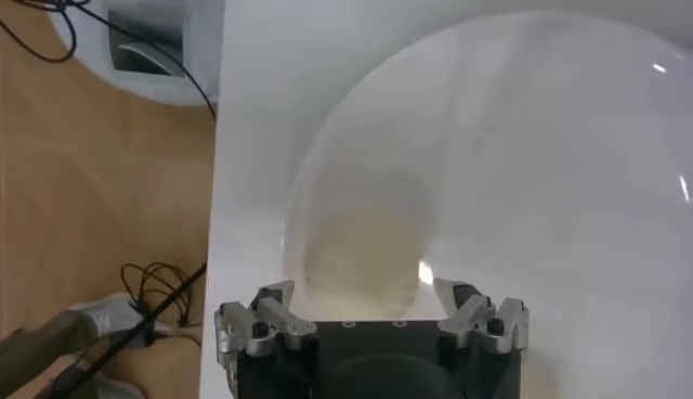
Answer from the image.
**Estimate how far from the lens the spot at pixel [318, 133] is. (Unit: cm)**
25.5

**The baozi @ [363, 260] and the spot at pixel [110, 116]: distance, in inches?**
43.8

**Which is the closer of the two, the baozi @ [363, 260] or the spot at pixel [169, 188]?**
baozi @ [363, 260]

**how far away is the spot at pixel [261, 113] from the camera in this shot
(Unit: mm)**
257

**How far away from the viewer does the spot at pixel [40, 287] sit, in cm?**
115.7

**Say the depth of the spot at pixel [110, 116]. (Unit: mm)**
1052

